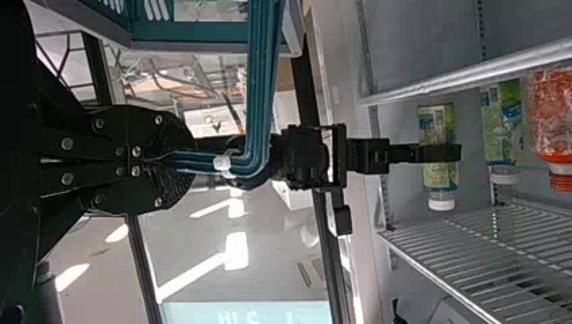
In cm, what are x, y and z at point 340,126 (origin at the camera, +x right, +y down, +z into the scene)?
(8.4, -5.3, 45.0)

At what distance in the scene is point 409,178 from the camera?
64.4 cm

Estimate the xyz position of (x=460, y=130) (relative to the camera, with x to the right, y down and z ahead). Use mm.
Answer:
(393, -69, 654)

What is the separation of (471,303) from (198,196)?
1.913ft

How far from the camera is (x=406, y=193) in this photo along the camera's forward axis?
64.5cm

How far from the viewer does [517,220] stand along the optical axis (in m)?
0.625

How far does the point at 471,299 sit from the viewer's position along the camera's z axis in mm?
366

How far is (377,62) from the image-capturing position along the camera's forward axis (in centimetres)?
61.0

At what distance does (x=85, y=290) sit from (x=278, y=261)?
0.996m

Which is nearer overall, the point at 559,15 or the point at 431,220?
the point at 559,15

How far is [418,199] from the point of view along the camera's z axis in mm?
652

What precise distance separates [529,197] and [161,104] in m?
0.886

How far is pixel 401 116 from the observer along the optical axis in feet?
2.061

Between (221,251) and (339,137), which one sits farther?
(221,251)

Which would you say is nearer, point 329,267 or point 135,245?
point 329,267

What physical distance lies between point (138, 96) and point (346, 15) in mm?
523

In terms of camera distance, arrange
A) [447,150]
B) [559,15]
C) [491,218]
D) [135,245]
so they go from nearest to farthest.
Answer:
1. [447,150]
2. [559,15]
3. [491,218]
4. [135,245]

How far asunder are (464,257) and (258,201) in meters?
0.505

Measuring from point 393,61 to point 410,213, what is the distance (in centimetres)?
33.5

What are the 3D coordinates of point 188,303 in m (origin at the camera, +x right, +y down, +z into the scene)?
(-0.253, 0.368, 0.751)

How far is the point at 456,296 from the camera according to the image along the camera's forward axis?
38.7cm

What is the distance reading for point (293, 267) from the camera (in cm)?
73.5

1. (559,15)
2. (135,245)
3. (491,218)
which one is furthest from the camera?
(135,245)
